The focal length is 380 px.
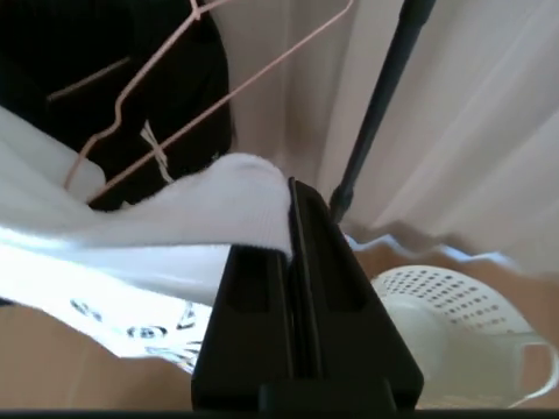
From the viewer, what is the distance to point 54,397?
1156 mm

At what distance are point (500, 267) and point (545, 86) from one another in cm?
90.7

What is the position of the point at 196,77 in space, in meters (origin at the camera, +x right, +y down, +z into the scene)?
(-0.125, -0.198, 0.564)

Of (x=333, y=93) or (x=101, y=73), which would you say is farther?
(x=333, y=93)

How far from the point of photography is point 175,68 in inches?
20.64

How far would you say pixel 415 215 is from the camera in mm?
1202

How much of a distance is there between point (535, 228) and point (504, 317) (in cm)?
26.8

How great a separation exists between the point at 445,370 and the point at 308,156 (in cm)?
79.8

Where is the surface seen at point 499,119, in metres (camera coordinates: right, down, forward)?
(0.424, -0.175, 0.763)

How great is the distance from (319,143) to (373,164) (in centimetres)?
18.6

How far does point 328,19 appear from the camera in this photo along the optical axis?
2.024 feet

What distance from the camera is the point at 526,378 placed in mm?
987

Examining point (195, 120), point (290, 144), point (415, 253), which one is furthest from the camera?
point (415, 253)

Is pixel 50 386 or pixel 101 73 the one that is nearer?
pixel 101 73

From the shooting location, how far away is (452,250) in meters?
1.39

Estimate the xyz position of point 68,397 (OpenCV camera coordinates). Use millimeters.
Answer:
(-672, 599, 1159)

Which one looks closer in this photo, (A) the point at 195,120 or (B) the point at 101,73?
(B) the point at 101,73

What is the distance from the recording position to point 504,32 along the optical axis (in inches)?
23.25

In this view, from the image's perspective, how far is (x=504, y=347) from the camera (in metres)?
1.06

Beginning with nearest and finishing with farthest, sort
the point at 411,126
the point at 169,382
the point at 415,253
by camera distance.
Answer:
the point at 411,126
the point at 169,382
the point at 415,253

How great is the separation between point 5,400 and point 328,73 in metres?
1.35

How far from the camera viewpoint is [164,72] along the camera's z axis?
51.7cm

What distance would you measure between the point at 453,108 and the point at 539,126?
16.4 centimetres
